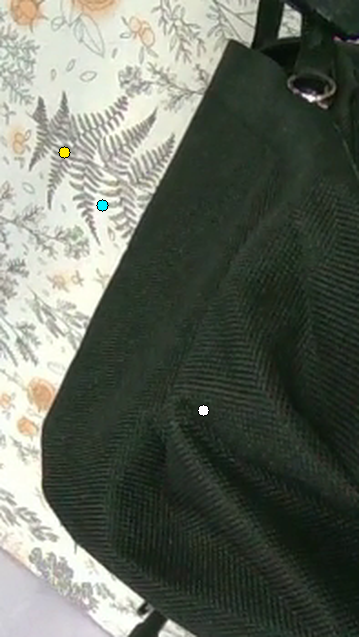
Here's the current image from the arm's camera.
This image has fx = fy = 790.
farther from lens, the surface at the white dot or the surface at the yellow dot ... the surface at the yellow dot
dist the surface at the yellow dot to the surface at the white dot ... 463 mm
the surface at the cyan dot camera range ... 580 mm
